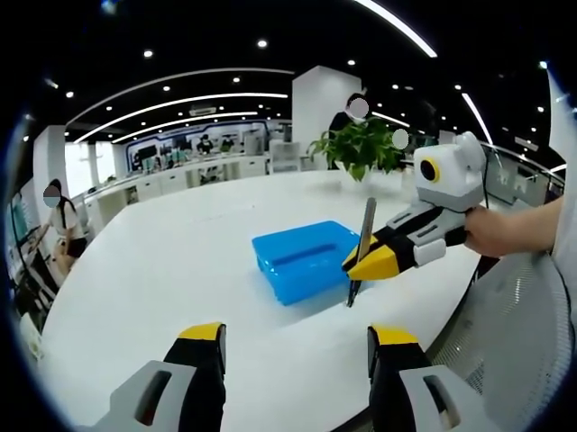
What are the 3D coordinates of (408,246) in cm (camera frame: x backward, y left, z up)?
(-15.1, -9.9, -1.0)

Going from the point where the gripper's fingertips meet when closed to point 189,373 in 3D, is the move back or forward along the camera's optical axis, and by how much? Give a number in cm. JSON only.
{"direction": "back", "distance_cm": 6.5}

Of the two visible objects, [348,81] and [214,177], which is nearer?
[348,81]

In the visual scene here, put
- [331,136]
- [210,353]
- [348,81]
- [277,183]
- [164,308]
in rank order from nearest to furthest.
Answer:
[210,353] → [164,308] → [331,136] → [277,183] → [348,81]

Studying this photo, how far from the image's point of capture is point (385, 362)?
6.4cm

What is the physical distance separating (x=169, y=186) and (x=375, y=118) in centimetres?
258.9

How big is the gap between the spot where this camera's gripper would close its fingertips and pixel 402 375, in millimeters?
75

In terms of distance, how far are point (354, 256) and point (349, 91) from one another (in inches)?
153.23

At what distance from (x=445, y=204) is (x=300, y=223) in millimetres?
374

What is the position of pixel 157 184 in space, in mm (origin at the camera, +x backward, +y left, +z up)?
(-2025, 1951, 703)

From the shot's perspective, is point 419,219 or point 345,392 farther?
point 419,219

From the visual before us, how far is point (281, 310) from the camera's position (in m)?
0.244

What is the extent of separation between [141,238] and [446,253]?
32.62 inches

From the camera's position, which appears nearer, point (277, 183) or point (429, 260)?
point (429, 260)

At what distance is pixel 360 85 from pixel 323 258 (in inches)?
160.11

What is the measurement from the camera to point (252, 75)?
10.061 feet

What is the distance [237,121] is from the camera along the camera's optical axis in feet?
14.244

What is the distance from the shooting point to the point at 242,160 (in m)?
2.602

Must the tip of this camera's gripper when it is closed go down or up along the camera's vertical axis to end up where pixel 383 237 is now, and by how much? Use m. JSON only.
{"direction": "up", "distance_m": 0.056}

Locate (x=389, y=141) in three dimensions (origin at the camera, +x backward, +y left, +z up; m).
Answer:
(-0.651, -0.372, 0.384)

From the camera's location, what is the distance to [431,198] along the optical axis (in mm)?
172

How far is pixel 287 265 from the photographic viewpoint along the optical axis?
1.085ft

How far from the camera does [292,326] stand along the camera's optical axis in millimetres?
219

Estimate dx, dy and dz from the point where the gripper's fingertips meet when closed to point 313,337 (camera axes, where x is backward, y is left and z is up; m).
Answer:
(-0.088, -0.014, -0.064)

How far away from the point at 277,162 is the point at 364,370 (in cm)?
306.3

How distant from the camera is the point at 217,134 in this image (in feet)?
14.163

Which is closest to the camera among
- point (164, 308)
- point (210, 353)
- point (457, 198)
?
point (210, 353)
